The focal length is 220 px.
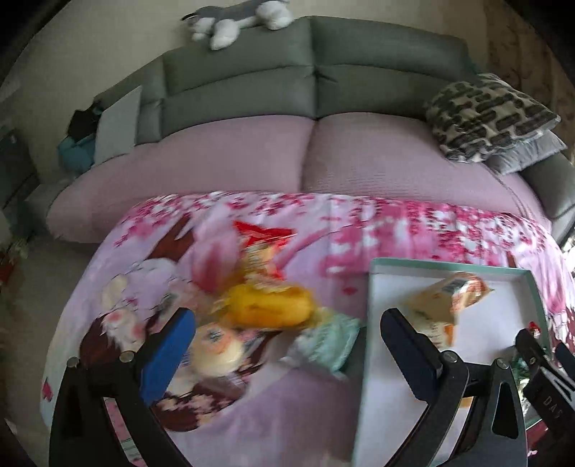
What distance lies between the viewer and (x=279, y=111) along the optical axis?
778 millimetres

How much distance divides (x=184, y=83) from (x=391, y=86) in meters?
0.96

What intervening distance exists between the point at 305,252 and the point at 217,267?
121 millimetres

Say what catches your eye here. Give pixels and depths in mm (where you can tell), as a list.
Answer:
- plush toy [237,18]
- yellow packet [270,305]: 186 mm
- round pale snack [215,348]: 179 mm
- pink cover [287,154]: 546 mm
- red-orange bag [260,247]: 221 mm
- mint wrapper [329,341]: 192 mm

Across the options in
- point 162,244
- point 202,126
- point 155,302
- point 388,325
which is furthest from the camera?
point 202,126

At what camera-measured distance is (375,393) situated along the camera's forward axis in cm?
16.9

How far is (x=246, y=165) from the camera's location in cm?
50.3

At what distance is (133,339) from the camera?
22.7 centimetres

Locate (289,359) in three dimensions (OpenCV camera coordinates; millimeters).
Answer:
(3, 108, 195)

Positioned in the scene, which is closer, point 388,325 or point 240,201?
point 388,325

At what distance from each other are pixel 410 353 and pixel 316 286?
18.8 centimetres

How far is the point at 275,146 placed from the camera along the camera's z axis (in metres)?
0.57

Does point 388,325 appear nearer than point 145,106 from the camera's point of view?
Yes

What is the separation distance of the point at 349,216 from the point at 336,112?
0.65 metres

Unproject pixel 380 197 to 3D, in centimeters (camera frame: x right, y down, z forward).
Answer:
(17.0, -9.1, 36.7)

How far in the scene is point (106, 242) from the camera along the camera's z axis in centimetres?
35.8

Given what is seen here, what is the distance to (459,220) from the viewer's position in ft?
0.97

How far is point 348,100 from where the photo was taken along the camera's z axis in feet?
2.30
